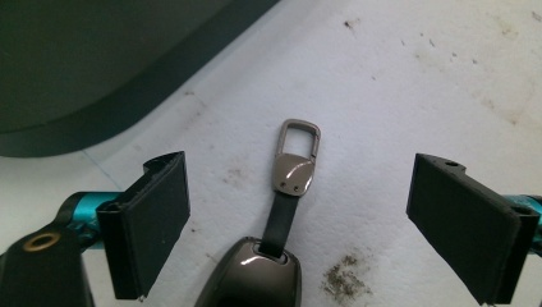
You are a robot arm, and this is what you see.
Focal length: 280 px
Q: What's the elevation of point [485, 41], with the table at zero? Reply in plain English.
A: Measured up from the table, point [485, 41] is at 0.0 cm.
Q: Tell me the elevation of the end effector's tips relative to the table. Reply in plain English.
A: The tool tip's height over the table is 3.2 cm.
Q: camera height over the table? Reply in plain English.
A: The lens's height over the table is 14.0 cm.
